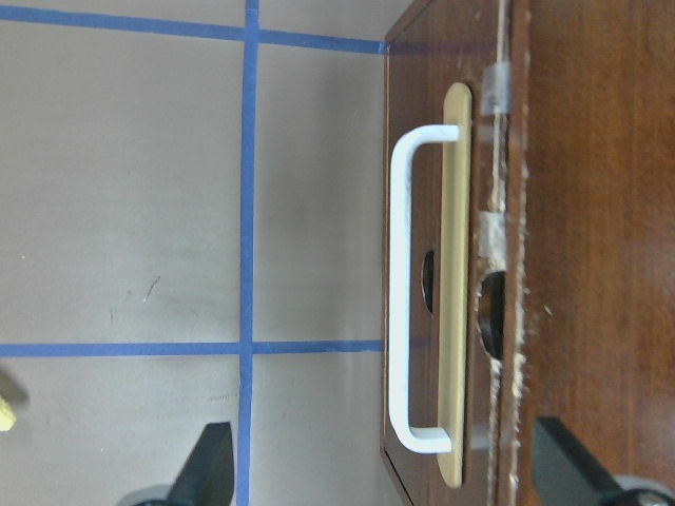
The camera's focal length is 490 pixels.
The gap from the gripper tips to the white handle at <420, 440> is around 10.1 centimeters.
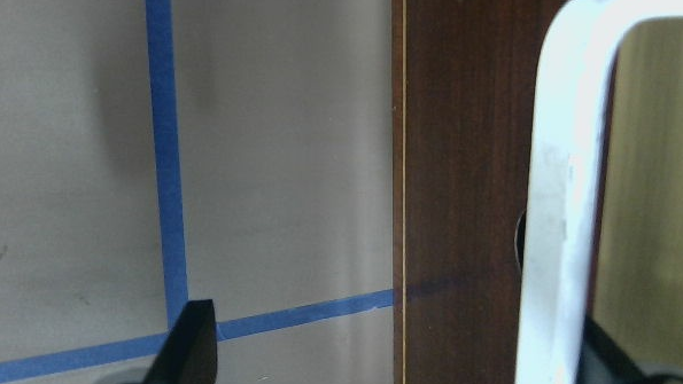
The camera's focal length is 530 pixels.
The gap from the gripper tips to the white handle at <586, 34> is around 9.7 centimeters.
